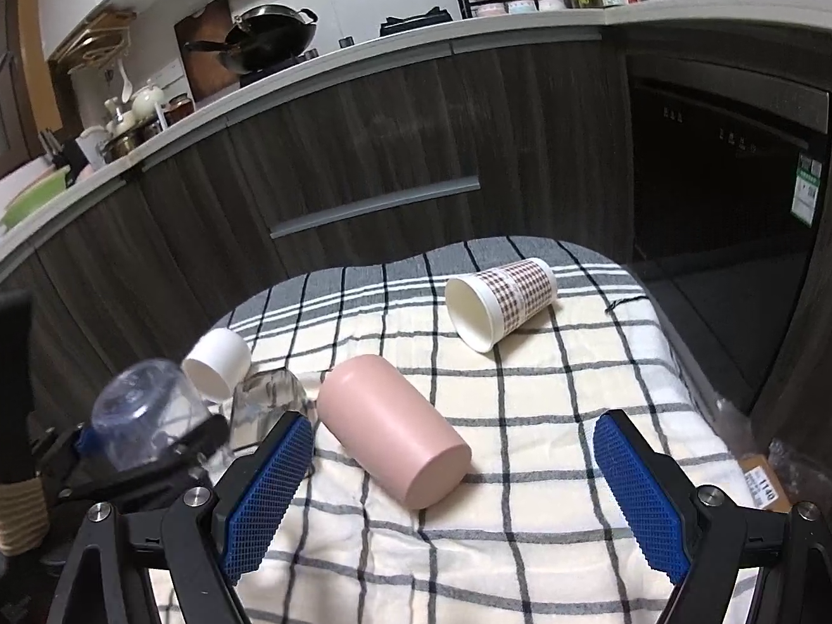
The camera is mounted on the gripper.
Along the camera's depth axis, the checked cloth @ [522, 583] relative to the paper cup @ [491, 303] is closer.
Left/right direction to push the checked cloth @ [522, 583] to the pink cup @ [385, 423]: left.
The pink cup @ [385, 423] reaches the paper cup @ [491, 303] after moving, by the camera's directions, 76 mm right, 79 mm up and 83 mm forward.
